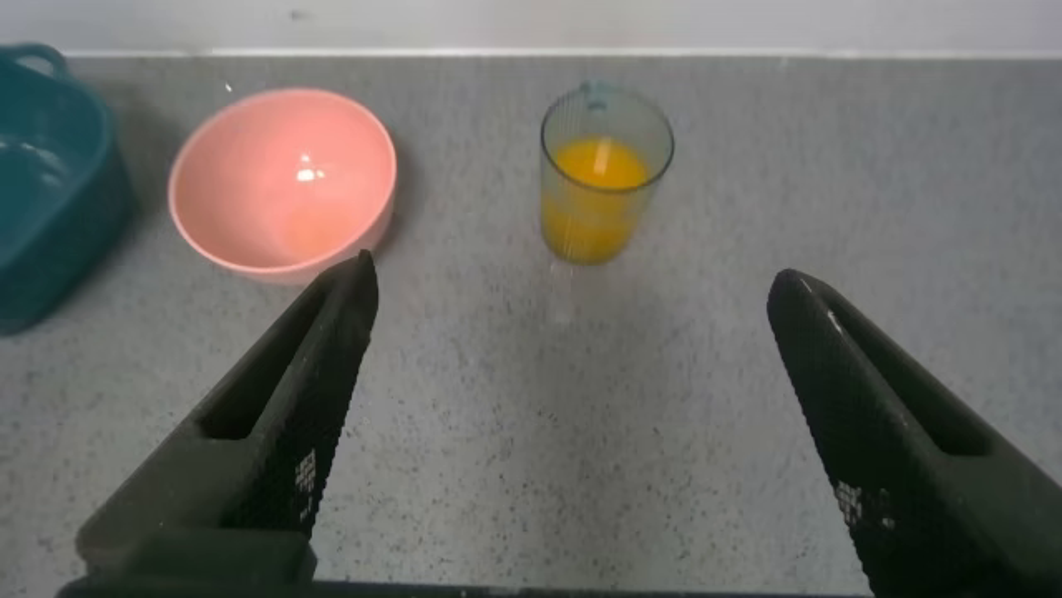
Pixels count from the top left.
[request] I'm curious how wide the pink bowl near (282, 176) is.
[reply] Around 5.6 inches across.
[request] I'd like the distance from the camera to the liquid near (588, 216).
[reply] It's 13.7 inches away.
